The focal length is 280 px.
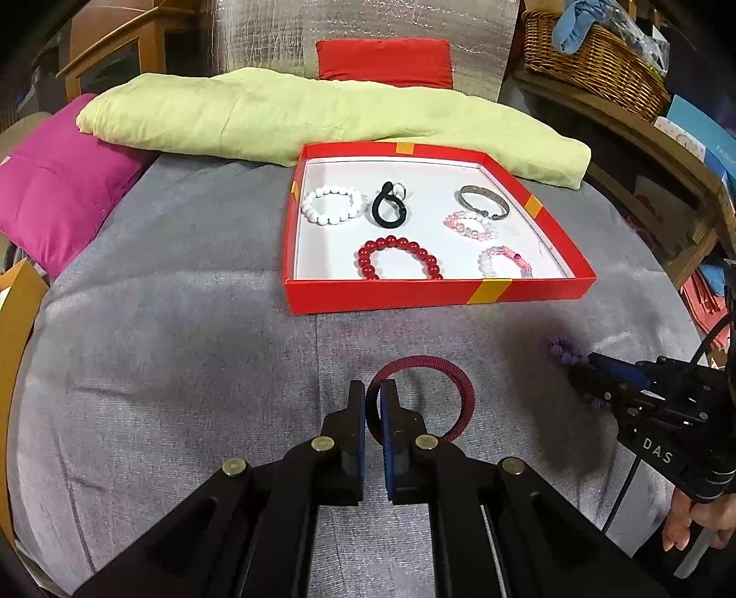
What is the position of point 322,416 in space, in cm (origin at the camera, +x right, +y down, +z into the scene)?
(-2.4, 5.4, 14.3)

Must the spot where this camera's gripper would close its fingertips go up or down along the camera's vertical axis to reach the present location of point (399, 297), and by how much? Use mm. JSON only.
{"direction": "up", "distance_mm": 46}

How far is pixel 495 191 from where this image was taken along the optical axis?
1.037 feet

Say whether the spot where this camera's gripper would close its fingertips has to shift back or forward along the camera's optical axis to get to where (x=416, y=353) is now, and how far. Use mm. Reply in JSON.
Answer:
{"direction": "forward", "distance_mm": 40}

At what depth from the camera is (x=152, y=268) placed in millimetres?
202

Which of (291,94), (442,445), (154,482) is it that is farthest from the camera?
(291,94)

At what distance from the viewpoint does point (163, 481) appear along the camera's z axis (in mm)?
106

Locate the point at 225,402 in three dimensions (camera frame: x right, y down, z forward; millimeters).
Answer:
(-82, 50, 142)

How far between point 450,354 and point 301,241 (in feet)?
0.480

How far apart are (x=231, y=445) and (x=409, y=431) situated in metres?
0.102

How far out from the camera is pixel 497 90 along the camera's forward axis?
0.659 meters

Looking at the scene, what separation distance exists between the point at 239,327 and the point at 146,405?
8.5 centimetres

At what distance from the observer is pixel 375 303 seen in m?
0.182

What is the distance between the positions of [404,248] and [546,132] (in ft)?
1.413

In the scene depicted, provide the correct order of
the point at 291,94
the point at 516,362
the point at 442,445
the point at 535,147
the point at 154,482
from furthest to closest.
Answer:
the point at 535,147
the point at 291,94
the point at 516,362
the point at 154,482
the point at 442,445

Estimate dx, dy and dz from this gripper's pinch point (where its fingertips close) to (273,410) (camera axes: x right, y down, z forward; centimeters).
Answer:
(-5.2, 1.8, 1.3)

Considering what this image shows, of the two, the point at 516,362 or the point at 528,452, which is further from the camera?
the point at 516,362

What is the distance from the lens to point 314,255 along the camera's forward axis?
0.212 meters

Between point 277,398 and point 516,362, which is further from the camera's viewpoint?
point 516,362

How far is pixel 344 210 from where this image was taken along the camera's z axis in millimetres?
249

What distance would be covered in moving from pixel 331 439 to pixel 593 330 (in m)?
0.241

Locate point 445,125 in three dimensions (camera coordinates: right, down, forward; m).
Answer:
(0.118, -0.287, 0.343)

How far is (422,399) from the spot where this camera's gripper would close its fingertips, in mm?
41

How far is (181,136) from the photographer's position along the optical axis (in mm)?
253

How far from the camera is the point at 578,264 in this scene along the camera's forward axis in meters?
0.214

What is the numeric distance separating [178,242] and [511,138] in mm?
484

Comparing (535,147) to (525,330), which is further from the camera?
(535,147)
